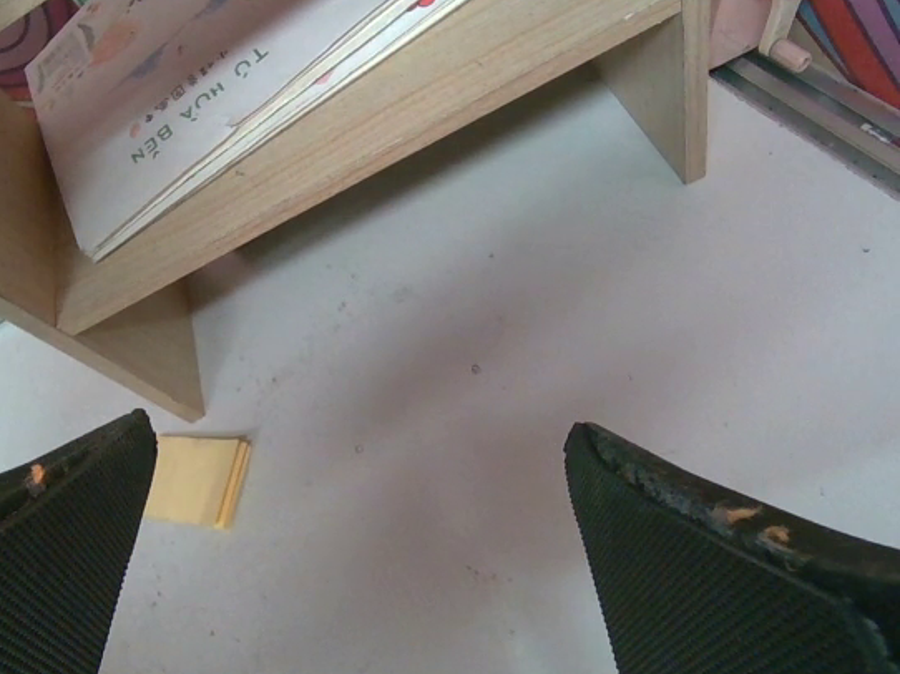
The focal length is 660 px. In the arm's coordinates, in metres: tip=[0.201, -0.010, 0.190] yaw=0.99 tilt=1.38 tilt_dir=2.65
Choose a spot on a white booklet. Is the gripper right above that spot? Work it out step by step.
White booklet: pixel (200, 50)
Where the gripper would land: (525, 572)
Gap right in the picture: about -0.109 m
Gap up in the picture: about 0.236 m
Picture right, in the arm's axes = (cos(yaw), sin(yaw)) = (cos(0.99), sin(0.99)) = (0.549, 0.836)
Picture up, in the arm's axes = (-sin(yaw), cos(yaw)) = (-0.836, 0.549)
Move = gap right * picture right + gap up * picture up = -0.109 * (0.549, 0.836) + 0.236 * (-0.836, 0.549) = (-0.257, 0.038) m
Target = tip + move = (0.201, -0.010) + (-0.257, 0.038) = (-0.056, 0.028) m
Distance to move = sqrt((-0.257)^2 + 0.038^2) = 0.260 m
Lined up (within 0.02 m)? 0.260 >= 0.02, so no
